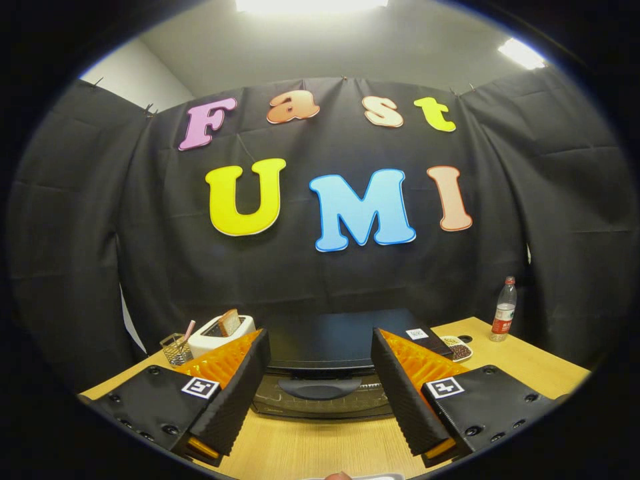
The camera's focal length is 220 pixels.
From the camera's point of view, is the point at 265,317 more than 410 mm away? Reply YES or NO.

YES

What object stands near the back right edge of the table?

A plastic bottle

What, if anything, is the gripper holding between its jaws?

The gripper is open and isn't holding anything.

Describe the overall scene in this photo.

A fisheye view shows a two-jawed gripper over a light wooden table, with a large dark object in the middle and smaller items such as a mesh holder, a white appliance and a bottle around it. Behind the table hangs a black curtain with big colorful letters spelling "Fast UMI". Bright lights shine from the ceiling above.

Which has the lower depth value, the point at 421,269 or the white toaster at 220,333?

the white toaster at 220,333

